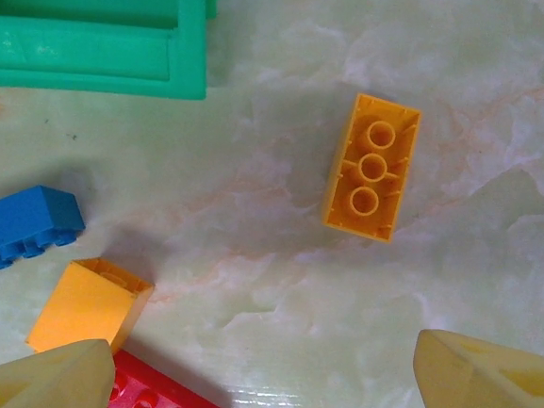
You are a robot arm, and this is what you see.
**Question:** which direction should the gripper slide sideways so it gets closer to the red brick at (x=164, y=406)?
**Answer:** left

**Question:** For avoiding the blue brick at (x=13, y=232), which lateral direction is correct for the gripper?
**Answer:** right

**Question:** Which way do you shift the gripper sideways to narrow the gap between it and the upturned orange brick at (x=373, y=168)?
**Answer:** right

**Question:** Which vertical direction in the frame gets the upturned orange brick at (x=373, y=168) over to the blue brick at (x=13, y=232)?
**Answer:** down

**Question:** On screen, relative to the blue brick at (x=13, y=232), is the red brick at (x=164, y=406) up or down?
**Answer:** down

